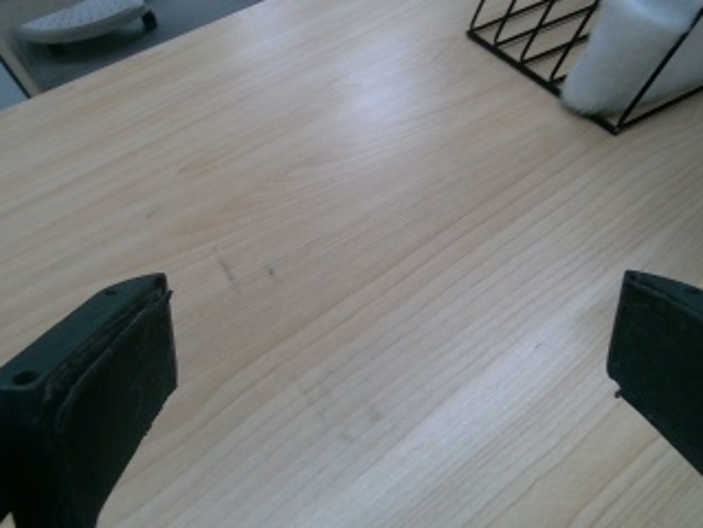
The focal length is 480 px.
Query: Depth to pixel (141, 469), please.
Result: 21.2 cm
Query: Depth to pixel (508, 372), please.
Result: 22.6 cm
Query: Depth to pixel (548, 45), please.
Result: 38.4 cm
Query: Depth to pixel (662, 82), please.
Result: 30.6 cm
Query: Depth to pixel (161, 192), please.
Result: 32.0 cm
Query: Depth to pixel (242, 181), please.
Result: 31.9 cm
